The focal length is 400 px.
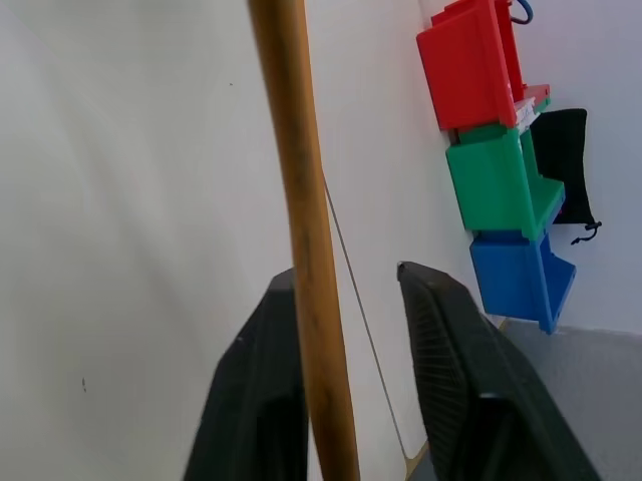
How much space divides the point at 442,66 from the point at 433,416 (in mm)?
404

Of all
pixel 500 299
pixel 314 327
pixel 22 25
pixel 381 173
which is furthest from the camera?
pixel 500 299

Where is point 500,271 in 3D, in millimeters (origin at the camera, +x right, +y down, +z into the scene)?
(223, 38, 481)

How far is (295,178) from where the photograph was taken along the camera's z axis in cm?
5.8

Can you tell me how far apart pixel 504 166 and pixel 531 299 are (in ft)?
0.557

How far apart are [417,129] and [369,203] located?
0.119m

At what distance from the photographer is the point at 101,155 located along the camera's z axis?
0.611ft

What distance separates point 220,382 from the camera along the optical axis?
6.2cm

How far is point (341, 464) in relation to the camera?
2.47 inches

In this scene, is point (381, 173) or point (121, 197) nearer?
point (121, 197)

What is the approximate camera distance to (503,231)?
46.7cm

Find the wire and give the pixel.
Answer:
[350, 269]

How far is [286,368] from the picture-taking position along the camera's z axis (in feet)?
0.203

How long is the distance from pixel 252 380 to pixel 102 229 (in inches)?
6.21

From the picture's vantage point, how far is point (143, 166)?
201 mm

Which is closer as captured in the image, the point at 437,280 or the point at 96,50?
the point at 437,280

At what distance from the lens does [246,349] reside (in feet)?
0.218

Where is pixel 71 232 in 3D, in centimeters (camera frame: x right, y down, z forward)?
(-11.1, -0.3, 17.7)
